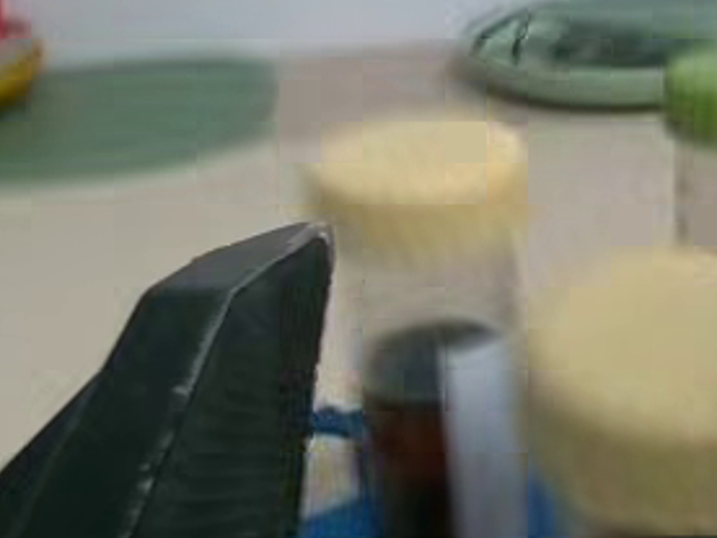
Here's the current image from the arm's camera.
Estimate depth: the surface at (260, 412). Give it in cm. About 8.3 cm.
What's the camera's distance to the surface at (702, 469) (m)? About 0.092 m.
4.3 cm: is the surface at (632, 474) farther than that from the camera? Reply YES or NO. YES.
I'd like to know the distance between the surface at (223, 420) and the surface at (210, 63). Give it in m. About 0.599 m.
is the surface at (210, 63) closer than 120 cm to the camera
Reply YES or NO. YES.
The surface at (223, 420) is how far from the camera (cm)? About 7.5 cm.
